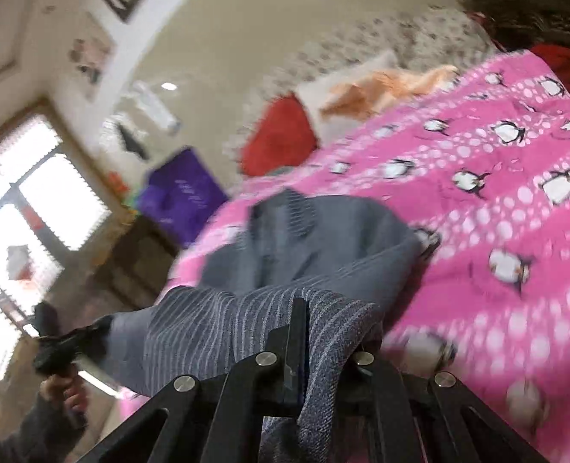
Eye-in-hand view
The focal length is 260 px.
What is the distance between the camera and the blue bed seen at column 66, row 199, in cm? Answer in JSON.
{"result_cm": null}
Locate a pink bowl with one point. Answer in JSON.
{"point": null}
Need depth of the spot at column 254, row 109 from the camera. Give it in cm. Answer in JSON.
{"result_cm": 111.7}
